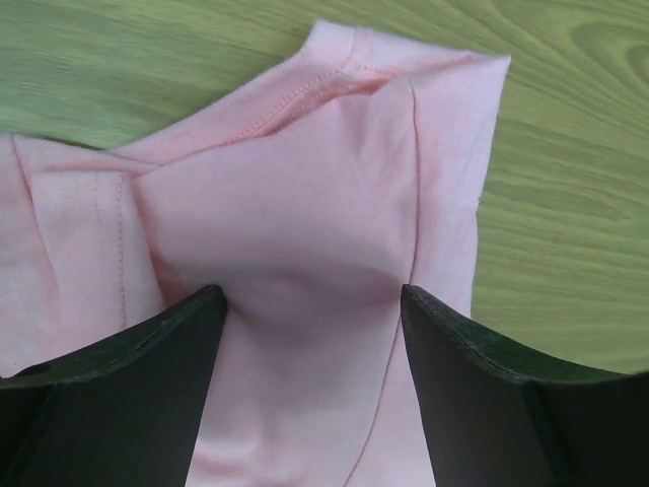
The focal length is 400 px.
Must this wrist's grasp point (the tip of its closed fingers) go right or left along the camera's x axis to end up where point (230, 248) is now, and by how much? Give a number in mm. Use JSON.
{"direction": "left", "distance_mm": 30}

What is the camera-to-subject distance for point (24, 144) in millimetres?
123

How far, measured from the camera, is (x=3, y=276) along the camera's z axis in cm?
12.9

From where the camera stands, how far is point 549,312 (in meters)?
0.210

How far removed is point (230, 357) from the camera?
0.156 meters

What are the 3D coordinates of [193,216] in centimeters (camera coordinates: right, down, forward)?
(-4.7, -1.2, 14.0)

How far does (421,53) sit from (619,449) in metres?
0.145

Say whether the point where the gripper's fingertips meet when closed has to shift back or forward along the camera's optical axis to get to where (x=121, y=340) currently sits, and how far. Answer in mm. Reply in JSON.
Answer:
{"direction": "back", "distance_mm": 58}

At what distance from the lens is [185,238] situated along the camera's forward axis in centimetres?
14.2

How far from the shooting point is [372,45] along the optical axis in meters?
0.144

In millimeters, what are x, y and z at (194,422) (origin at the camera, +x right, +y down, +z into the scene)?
(-40, 52, 119)

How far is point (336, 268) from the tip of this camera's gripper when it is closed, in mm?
15

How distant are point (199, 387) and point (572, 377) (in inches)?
3.99

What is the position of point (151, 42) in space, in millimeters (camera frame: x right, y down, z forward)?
(-58, -68, 129)

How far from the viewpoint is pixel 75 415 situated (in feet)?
0.209

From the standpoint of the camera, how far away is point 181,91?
0.441ft

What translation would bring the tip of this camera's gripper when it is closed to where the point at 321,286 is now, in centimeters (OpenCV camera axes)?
(0.4, -0.1, 0.9)

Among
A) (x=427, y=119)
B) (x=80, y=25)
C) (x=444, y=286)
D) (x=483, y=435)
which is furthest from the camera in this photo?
(x=444, y=286)

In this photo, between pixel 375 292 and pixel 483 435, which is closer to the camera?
pixel 483 435

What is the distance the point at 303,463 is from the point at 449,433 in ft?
0.326

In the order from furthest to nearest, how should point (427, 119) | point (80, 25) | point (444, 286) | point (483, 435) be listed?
point (444, 286)
point (427, 119)
point (80, 25)
point (483, 435)

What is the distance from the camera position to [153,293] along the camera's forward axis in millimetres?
140

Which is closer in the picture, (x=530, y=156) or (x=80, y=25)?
(x=80, y=25)

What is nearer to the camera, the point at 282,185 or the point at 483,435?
the point at 483,435

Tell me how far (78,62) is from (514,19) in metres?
0.167

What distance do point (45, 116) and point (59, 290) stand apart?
0.186 feet

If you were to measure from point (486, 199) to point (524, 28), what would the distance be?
74 mm
